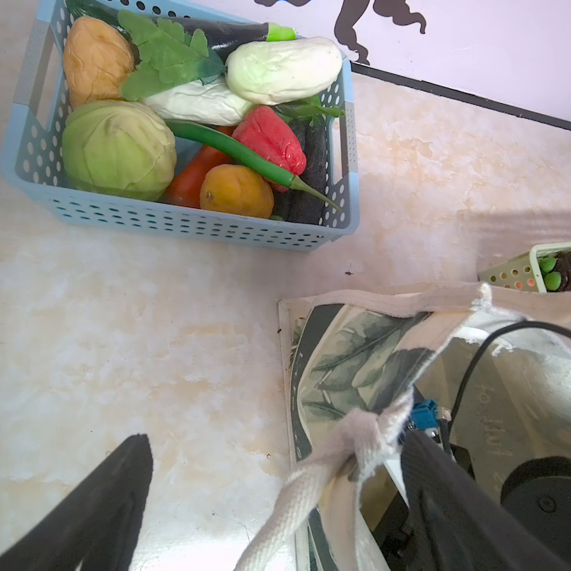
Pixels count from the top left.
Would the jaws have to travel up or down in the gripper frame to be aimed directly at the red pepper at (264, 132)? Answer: up
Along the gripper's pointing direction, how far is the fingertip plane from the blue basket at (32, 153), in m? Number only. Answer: 0.208
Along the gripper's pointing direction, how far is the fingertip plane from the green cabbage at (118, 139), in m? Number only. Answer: 0.211
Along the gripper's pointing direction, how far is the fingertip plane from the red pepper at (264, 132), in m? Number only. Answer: 0.275
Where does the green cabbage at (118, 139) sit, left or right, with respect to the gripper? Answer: left
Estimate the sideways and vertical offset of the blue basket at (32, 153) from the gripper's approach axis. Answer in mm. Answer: left 190; up 53
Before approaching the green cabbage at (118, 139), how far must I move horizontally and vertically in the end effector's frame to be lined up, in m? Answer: left 0.121; up 0.062
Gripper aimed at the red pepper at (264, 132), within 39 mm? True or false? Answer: False
